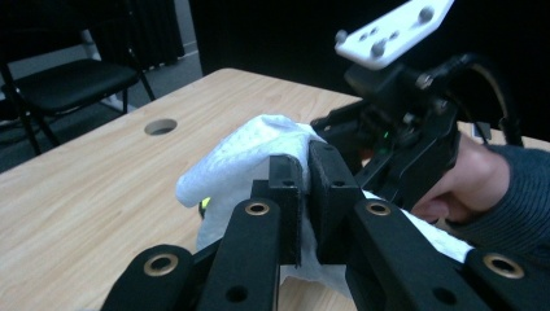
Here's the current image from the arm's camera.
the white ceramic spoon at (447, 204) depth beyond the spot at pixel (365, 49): Not visible.
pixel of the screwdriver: No screwdriver in view.
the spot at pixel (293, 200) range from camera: 0.078 meters.
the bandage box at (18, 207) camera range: Not visible.
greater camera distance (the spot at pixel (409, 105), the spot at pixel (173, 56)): The spot at pixel (173, 56).
